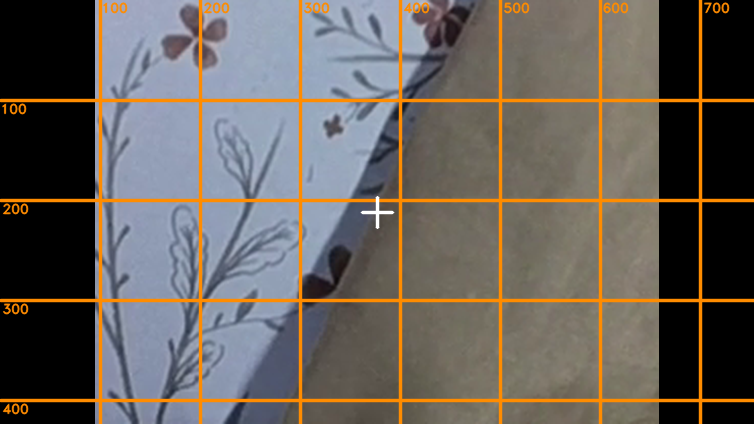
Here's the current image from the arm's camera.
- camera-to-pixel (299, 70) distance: 131 millimetres
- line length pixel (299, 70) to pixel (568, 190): 58 millimetres
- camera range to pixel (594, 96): 137 millimetres
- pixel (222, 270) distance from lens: 126 millimetres
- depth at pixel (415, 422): 126 millimetres
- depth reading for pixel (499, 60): 136 millimetres
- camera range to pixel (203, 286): 125 millimetres
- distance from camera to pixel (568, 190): 135 millimetres
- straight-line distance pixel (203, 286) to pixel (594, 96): 86 millimetres
